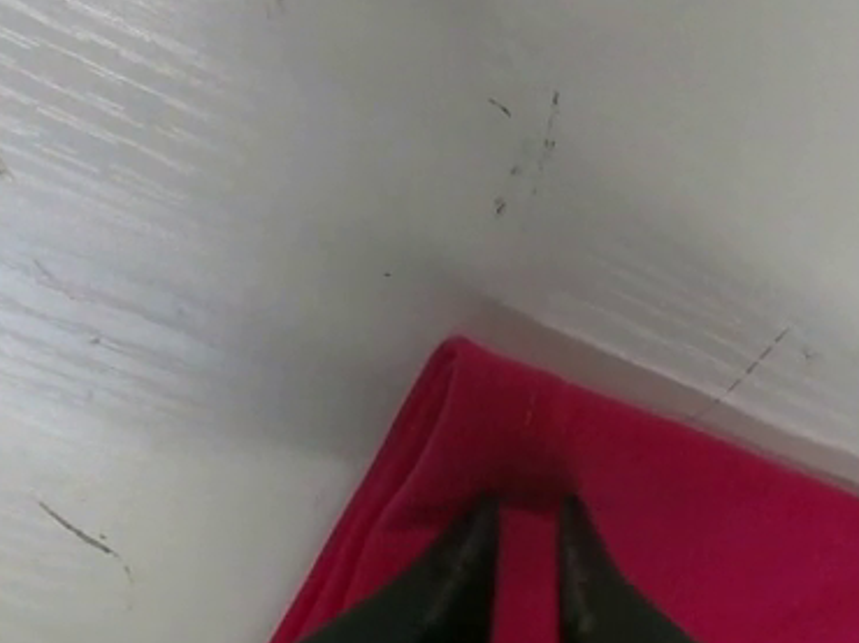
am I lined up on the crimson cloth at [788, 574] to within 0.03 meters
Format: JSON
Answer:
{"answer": false}
